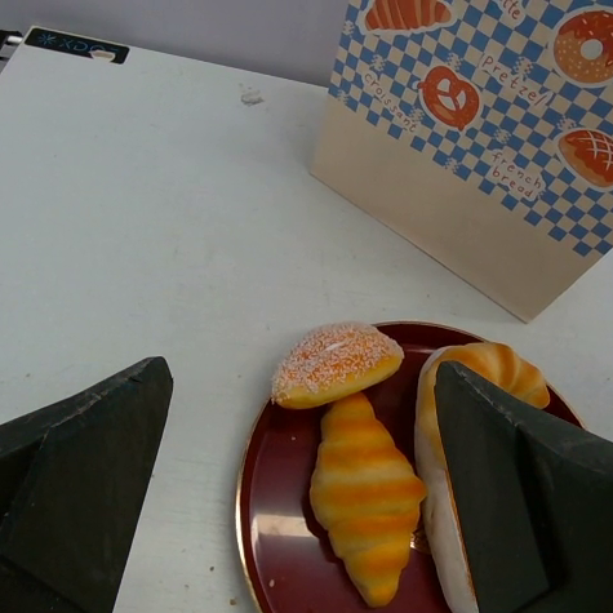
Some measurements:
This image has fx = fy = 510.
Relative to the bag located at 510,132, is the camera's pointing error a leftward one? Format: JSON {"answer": "yes"}
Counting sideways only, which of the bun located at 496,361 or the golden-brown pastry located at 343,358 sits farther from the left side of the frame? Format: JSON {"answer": "the bun"}
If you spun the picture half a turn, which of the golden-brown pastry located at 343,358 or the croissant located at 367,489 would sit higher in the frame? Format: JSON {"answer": "the croissant"}
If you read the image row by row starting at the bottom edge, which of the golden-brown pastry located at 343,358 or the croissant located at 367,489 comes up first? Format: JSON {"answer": "the croissant"}
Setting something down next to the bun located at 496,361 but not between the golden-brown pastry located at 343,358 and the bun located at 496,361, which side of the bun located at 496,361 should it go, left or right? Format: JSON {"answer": "right"}
